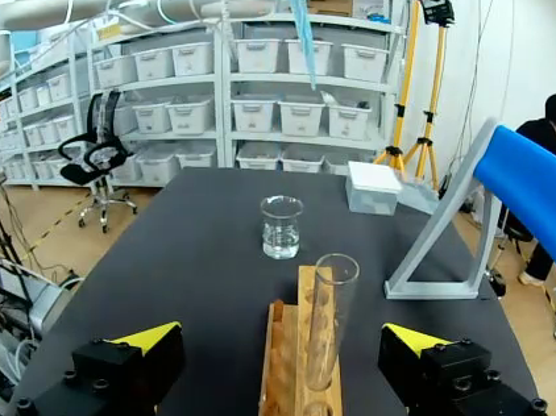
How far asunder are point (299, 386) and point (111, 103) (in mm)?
2035

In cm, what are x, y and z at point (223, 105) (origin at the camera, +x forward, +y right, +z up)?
(179.5, -37.4, 70.3)

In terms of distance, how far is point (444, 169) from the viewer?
7.422 ft

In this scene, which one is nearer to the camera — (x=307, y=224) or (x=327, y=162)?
(x=307, y=224)

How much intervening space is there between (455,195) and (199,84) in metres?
2.277

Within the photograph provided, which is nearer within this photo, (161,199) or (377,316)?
(377,316)

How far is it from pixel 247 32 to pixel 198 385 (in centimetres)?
229.2

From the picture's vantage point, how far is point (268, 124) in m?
1.846

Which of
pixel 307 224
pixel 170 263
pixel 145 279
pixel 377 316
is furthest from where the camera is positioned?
pixel 307 224

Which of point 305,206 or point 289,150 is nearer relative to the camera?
point 305,206

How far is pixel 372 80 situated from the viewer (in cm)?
161.0

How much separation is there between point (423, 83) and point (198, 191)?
2123mm

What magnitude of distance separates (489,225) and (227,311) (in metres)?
0.370

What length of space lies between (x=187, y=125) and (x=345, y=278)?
1941 millimetres

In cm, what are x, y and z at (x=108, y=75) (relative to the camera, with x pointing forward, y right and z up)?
(168.7, -130.5, 105.2)

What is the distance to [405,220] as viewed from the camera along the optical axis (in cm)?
54.4

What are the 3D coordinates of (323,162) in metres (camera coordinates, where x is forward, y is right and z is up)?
(2.108, 0.348, 0.353)

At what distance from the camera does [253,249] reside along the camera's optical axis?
0.458m

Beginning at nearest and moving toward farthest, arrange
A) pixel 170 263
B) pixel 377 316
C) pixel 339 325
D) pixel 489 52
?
1. pixel 339 325
2. pixel 377 316
3. pixel 170 263
4. pixel 489 52

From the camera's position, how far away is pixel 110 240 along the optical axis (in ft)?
5.473

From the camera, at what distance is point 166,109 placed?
183.8cm

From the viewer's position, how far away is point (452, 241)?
1.578ft

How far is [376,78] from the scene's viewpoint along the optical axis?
62.65 inches
